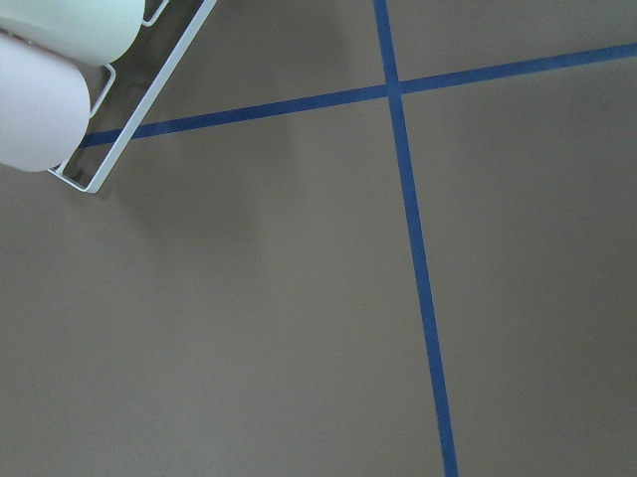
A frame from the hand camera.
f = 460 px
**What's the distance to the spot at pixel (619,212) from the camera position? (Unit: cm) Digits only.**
34.4

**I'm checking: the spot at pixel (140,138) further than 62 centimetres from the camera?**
no

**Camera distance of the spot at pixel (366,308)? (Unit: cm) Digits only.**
35.4

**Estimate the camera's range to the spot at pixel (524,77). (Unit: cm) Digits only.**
34.9

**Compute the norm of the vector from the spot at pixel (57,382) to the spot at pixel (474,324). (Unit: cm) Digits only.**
32.9

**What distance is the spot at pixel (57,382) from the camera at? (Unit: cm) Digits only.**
36.7

